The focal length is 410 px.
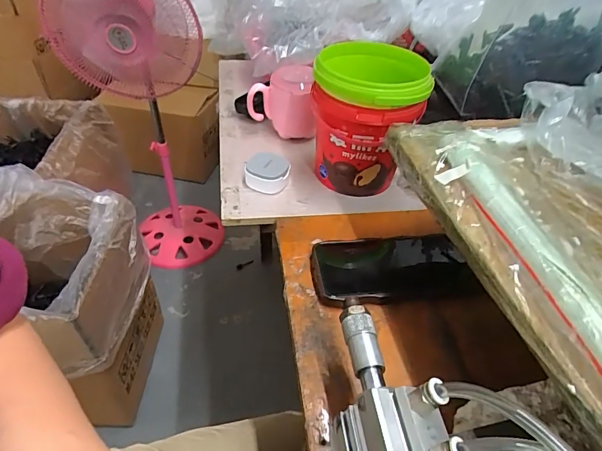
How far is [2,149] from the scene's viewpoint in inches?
45.28

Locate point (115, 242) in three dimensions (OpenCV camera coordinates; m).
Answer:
(-0.362, 0.033, 0.794)

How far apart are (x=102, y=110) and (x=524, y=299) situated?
4.258 ft

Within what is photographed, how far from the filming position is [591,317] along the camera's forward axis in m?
0.213

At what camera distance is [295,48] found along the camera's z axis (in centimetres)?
59.6

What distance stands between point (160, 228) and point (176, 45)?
2.058ft

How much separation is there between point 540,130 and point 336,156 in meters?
0.237

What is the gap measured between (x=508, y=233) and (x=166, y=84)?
1191 mm

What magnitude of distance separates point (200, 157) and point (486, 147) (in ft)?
4.728

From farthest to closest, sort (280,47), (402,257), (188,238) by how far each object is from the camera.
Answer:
(188,238)
(402,257)
(280,47)

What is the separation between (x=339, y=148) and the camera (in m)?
0.486

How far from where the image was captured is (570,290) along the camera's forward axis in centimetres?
22.5

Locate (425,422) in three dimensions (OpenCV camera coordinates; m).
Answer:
(0.070, 0.111, 0.230)

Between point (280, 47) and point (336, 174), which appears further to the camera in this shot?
point (280, 47)

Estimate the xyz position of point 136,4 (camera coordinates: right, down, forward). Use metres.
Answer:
(-0.371, -0.499, 0.920)

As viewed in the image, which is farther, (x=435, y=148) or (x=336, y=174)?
(x=336, y=174)

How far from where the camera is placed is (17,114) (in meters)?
1.235

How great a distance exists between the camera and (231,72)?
2.535ft

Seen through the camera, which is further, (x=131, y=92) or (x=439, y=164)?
(x=131, y=92)

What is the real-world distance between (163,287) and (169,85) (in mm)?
626

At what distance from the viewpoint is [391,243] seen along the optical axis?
56.2 cm

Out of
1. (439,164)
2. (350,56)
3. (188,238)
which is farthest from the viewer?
(188,238)

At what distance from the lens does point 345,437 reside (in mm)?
247
